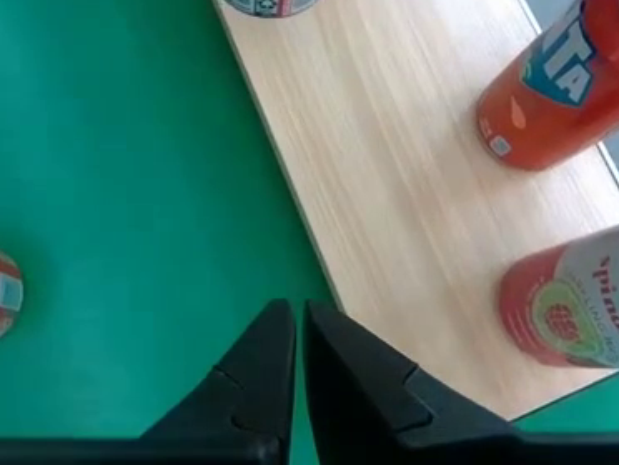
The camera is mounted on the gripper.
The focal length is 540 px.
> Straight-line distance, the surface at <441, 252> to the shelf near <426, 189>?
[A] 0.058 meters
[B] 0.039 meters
[B]
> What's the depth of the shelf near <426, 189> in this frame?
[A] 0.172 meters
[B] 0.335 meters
[B]
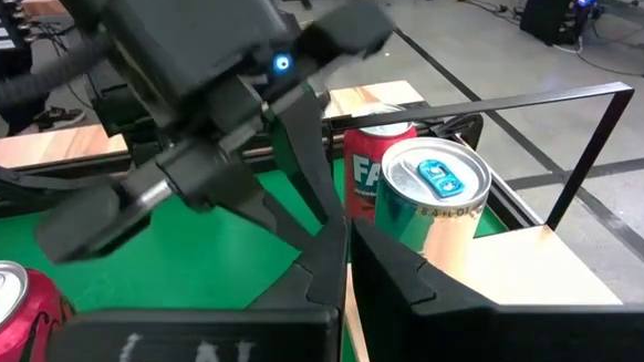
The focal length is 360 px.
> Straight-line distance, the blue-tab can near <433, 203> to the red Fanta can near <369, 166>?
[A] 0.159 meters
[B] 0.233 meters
[A]
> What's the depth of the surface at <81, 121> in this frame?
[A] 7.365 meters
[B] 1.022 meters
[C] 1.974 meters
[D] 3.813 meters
[C]
